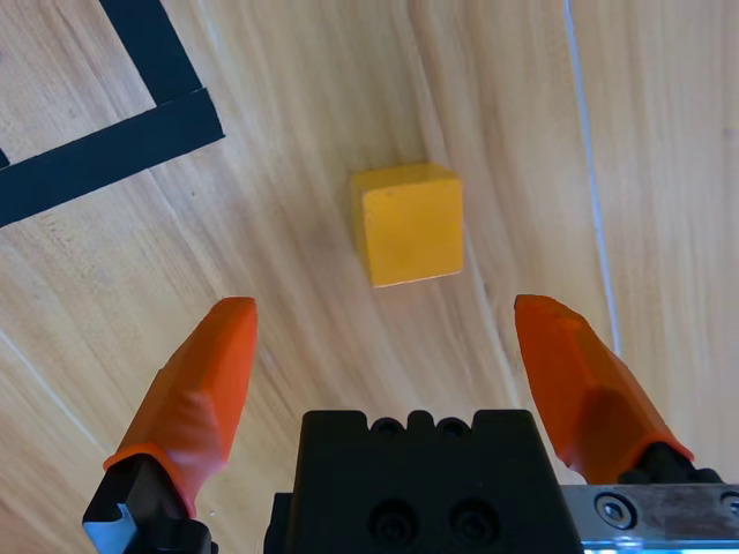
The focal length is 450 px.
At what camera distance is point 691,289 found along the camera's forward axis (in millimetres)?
256

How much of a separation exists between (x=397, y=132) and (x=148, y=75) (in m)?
0.10

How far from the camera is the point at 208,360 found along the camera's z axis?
0.355 feet

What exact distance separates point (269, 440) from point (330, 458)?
0.19 m

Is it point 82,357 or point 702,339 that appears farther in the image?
point 702,339

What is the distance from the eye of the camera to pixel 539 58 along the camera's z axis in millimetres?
195

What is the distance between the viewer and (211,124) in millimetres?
185

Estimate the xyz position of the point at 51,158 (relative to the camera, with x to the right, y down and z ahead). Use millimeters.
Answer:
(-128, -51, 179)

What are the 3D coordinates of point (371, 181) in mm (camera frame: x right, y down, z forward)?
(1, -42, 180)

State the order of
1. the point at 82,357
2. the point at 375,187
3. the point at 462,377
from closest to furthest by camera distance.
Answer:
the point at 375,187 < the point at 82,357 < the point at 462,377

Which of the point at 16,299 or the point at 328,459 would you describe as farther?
the point at 16,299

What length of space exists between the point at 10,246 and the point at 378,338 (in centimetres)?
16.9

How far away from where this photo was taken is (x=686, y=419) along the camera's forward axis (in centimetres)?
29.9

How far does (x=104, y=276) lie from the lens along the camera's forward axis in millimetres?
201

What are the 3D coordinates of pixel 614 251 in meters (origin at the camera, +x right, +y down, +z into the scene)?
(0.130, -0.019, 0.239)

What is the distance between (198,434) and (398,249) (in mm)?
103

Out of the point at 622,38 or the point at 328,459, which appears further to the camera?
the point at 622,38

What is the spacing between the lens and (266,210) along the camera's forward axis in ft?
0.66

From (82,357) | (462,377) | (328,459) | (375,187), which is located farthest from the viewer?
(462,377)

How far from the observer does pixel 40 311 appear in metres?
0.20

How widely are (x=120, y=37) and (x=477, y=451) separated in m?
0.19

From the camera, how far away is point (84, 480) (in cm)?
24.1
